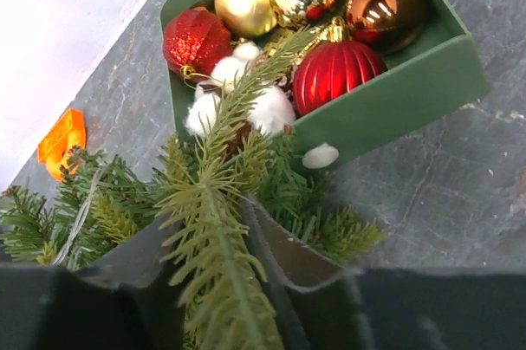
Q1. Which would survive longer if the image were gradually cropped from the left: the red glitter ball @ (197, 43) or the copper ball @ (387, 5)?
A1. the copper ball

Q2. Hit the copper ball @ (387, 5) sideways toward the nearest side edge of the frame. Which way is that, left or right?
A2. right

